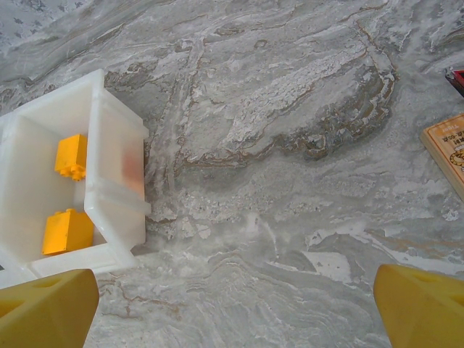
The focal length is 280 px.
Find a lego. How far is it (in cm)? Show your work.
Location: (71, 154)
Edges: (70, 176), (72, 136)
Span in the image = sqrt((72 - 70)^2 + (176 - 136)^2) = 40 px
Actual span: about 4.5 cm
Depth = focal length * actual span / span in the image = 280 * 4.5 / 40 = 31.5 cm
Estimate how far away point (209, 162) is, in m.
0.280
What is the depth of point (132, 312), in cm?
25.6
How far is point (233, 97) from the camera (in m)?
0.296
